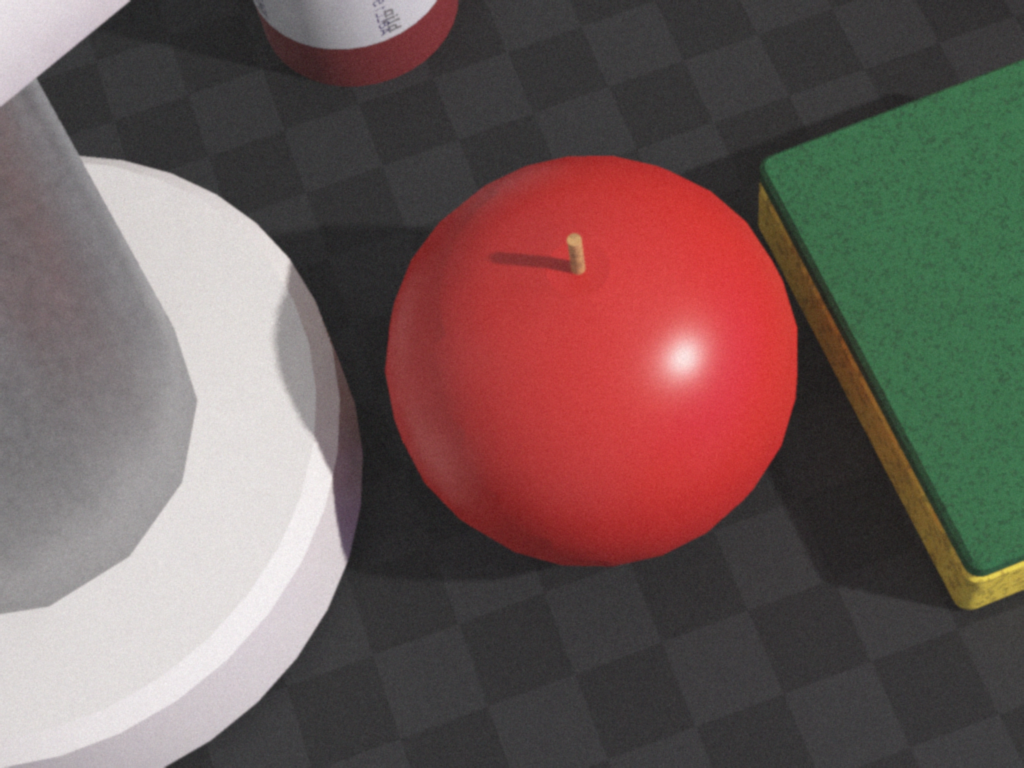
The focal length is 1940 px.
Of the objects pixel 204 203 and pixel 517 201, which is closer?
pixel 517 201

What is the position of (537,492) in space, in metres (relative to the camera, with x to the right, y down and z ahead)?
(0.005, 0.020, 0.348)

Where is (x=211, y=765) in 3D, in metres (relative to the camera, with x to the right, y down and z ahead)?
(-0.060, 0.076, 0.388)

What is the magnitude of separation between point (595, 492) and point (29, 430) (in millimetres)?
99

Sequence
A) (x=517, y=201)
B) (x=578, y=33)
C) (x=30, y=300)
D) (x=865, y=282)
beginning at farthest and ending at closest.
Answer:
(x=578, y=33), (x=865, y=282), (x=517, y=201), (x=30, y=300)

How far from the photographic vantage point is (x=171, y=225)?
1.324ft

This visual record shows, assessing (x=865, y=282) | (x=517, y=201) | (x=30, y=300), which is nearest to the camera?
(x=30, y=300)

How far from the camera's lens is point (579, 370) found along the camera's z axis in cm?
34.0

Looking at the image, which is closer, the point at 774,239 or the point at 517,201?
the point at 517,201

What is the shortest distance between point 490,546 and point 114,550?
80 mm

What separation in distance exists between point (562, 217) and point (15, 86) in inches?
4.87

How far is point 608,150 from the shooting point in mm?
442

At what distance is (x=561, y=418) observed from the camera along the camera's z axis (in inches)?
13.42

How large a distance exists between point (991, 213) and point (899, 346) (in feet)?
0.119

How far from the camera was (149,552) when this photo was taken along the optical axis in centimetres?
37.2

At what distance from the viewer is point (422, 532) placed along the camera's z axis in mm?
406

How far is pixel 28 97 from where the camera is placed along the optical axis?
0.295m

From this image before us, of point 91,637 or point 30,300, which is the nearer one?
point 30,300

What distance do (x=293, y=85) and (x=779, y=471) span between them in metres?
0.150

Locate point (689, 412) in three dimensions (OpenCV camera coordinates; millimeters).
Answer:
(31, 5, 343)

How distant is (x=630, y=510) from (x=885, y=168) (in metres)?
0.103

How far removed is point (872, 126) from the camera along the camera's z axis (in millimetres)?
408

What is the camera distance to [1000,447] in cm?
37.4
